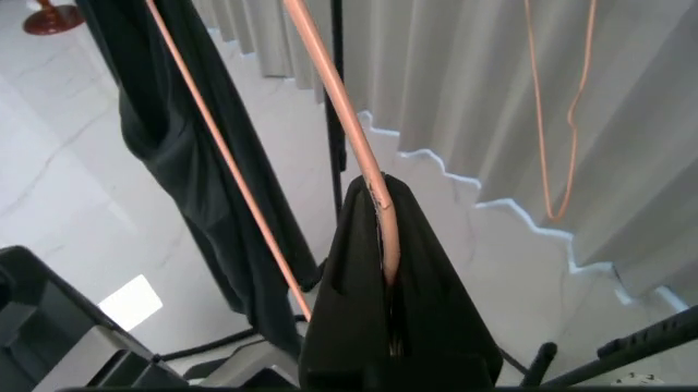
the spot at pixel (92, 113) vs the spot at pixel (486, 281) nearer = the spot at pixel (486, 281)
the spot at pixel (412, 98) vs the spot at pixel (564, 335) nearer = the spot at pixel (564, 335)
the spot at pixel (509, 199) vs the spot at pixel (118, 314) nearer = the spot at pixel (118, 314)
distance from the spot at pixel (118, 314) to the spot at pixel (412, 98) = 1.3 m
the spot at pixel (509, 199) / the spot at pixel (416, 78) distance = 0.6 m
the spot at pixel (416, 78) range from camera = 1.3 m
